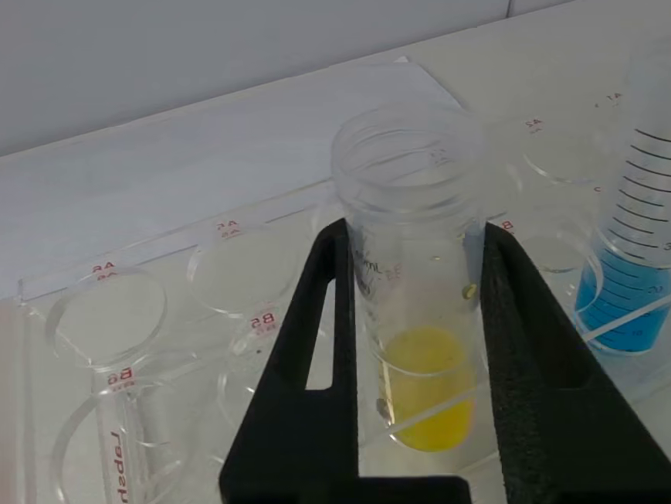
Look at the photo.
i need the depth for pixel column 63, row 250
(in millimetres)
247 millimetres

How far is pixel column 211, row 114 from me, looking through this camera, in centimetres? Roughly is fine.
30 centimetres

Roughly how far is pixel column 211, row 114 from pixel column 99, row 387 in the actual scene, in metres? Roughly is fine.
0.17 metres

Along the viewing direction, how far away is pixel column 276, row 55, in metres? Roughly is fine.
0.31 metres

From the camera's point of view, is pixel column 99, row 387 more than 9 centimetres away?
yes

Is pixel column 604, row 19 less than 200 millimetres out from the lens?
no

